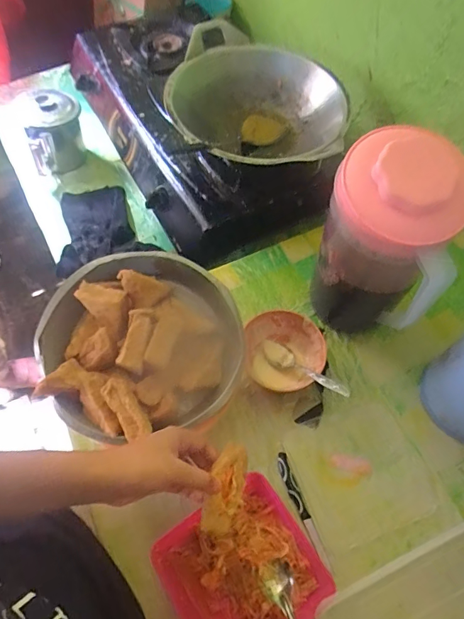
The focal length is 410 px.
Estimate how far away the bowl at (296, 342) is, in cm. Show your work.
Edge pixels: (285, 310), (285, 393)
Real size parallel to the image plane ≈ 12.7 cm
Size in the image = 393 − 310 = 83 px
Distance = focal length × real size ÷ size in the image = 410 × 12.7 ÷ 83 = 62.7 cm
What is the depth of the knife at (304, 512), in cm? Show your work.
Edge pixels: (281, 450), (330, 572)
Real size parallel to the image plane ≈ 17.5 cm
Size in the image = √((330 − 281)² + (572 − 450)²) = 131 px
Distance = focal length × real size ÷ size in the image = 410 × 17.5 ÷ 131 = 54.8 cm
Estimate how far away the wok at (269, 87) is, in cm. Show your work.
Edge pixels: (173, 71), (343, 148)
Real size parallel to the image plane ≈ 36.3 cm
Size in the image = √((343 − 173)² + (148 − 71)²) = 187 px
Distance = focal length × real size ÷ size in the image = 410 × 36.3 ÷ 187 = 79.6 cm
